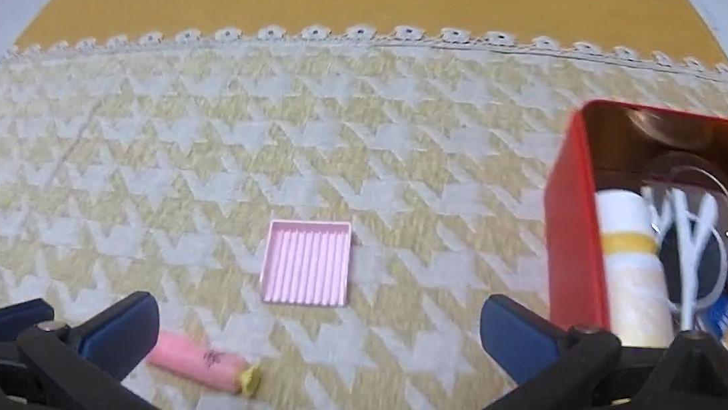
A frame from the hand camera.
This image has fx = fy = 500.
width of the small pink ribbed square tray in scene = 4 centimetres.
the small pink ribbed square tray depth = 25 centimetres.
estimated depth of the red box seen at [608, 149] = 24 centimetres.
distance from the red box seen at [608, 149] to the small pink ribbed square tray seen at [305, 267] = 18 centimetres.
